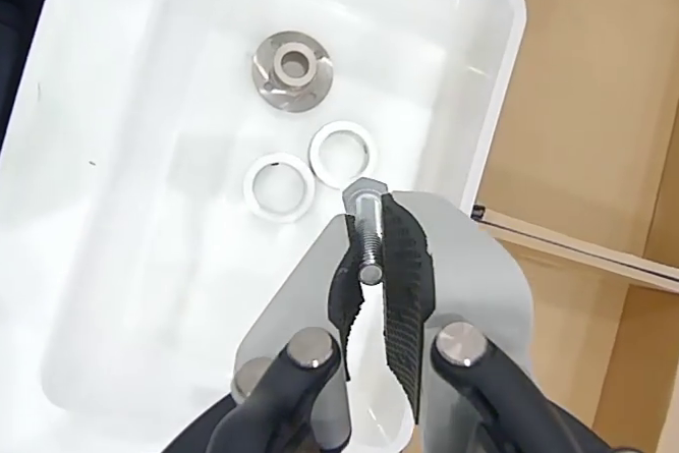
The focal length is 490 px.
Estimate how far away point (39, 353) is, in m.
0.319
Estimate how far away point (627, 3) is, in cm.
43.0
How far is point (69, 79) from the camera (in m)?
0.316
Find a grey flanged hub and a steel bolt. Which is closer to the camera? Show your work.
Grey flanged hub: at (292, 72), depth ≈ 34.2 cm
Steel bolt: at (364, 234), depth ≈ 12.5 cm
Depths: 12.5 < 34.2
Answer: steel bolt
